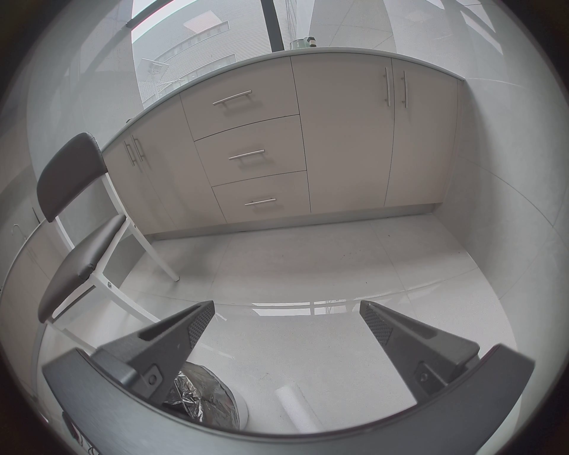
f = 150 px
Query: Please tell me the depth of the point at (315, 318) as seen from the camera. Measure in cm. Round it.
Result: 46 centimetres
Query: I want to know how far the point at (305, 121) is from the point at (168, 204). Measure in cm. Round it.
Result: 83 centimetres
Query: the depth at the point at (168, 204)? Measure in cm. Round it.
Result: 75 centimetres
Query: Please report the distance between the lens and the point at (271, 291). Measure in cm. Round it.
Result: 57 centimetres
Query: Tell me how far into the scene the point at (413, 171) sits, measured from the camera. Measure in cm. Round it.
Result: 53 centimetres
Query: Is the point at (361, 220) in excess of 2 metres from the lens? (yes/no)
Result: No
